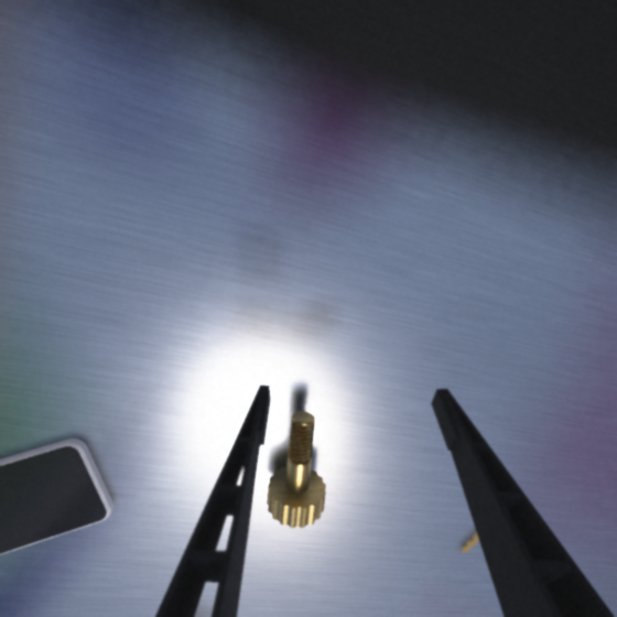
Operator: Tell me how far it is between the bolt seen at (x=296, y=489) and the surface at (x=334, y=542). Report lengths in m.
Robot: approximately 0.106 m
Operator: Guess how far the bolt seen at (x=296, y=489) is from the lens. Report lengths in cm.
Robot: approximately 23.4 cm
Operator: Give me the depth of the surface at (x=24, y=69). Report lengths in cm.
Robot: approximately 19.0 cm
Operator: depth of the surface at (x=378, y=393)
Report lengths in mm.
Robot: approximately 269 mm
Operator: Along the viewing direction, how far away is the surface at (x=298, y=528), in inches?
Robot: approximately 11.0 in
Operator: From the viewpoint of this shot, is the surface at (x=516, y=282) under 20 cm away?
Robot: no
